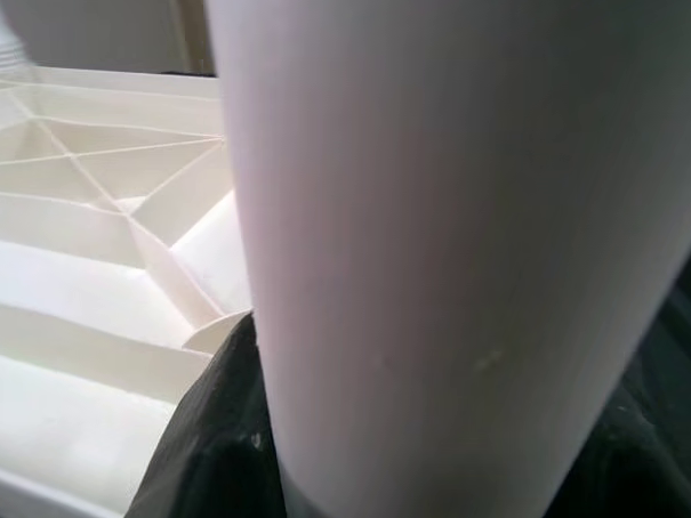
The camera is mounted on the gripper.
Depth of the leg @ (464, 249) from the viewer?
About 46 millimeters.
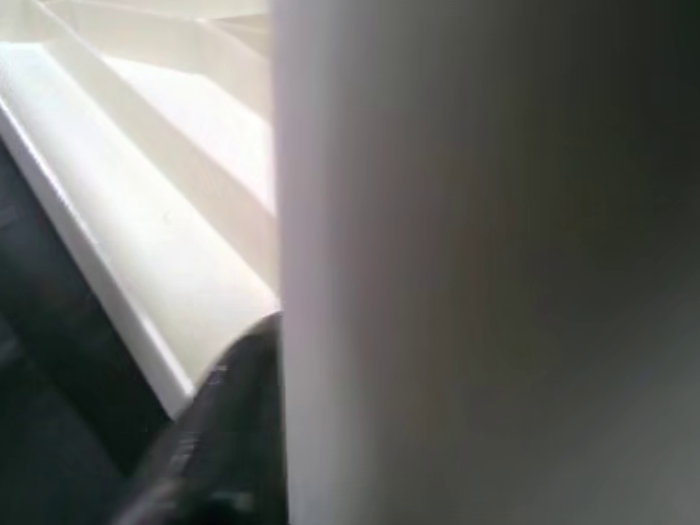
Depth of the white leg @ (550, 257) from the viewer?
About 47 millimeters.
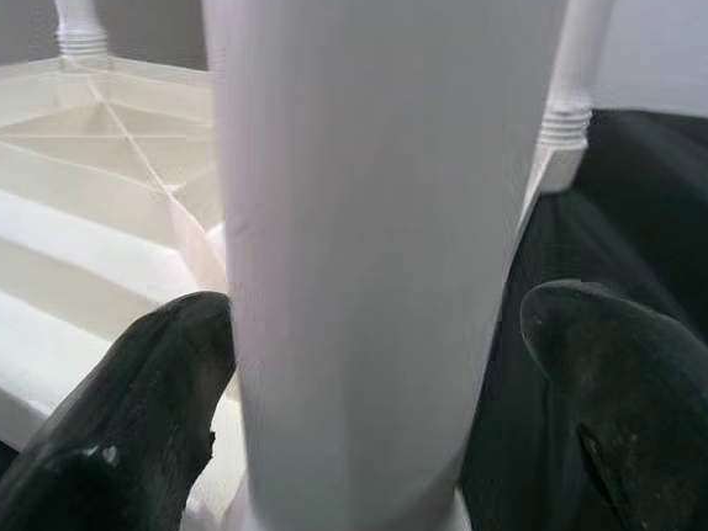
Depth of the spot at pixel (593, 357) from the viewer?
About 78 millimeters.
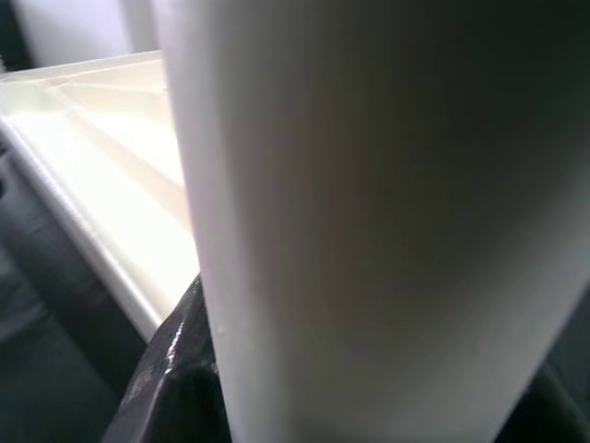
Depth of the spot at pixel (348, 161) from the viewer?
About 44 millimeters.
